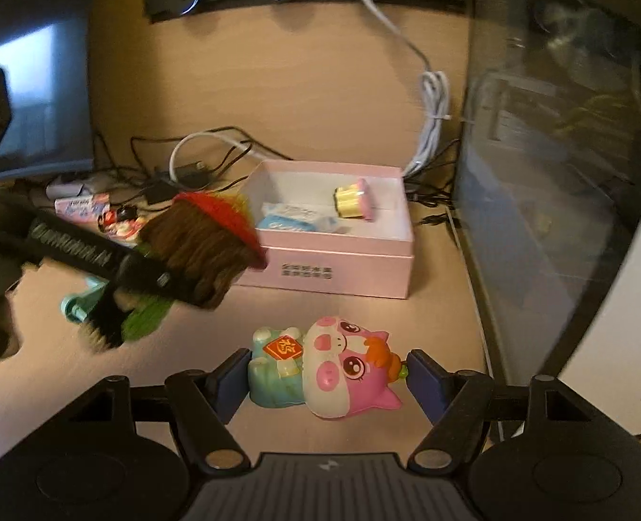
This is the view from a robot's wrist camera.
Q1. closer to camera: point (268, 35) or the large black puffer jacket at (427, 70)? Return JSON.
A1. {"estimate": null}

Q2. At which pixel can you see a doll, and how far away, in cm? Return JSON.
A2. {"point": [200, 254], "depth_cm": 19}

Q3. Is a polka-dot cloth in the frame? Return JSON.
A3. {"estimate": false}

